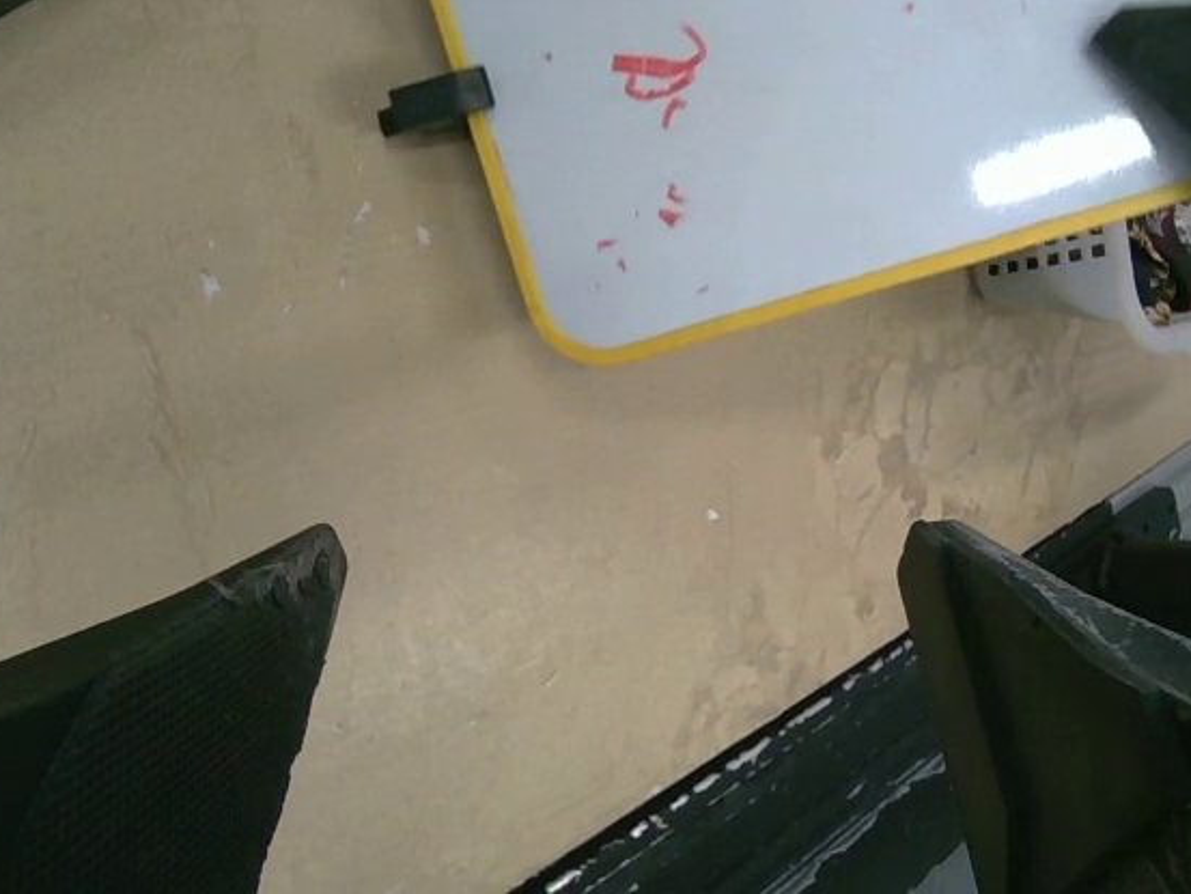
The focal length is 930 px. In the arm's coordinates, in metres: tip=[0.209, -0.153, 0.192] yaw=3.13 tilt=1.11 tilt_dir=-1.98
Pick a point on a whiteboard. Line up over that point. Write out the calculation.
Whiteboard: at (810, 117)
Going straight down, the gripper lands at: (308, 528)
Gap right in the picture ≈ 0.109 m
Gap up in the picture ≈ 0.125 m
Picture right, in the arm's axes = (cos(yaw), sin(yaw)) = (cos(3.13), sin(3.13)) = (-1.000, 0.012)
Picture up, in the arm's axes = (-sin(yaw), cos(yaw)) = (-0.012, -1.000)
Move = gap right × picture right + gap up × picture up = 0.109 × (-1.000, 0.012) + 0.125 × (-0.012, -1.000) = (-0.111, -0.124) m
Goal = tip + move = (0.209, -0.153) + (-0.111, -0.124) = (0.098, -0.277) m
Distance to move = √((-0.111)² + (-0.124)²) = 0.166 m
Lined up to begin with (within 0.02 m)? 0.166 ≥ 0.02, so no
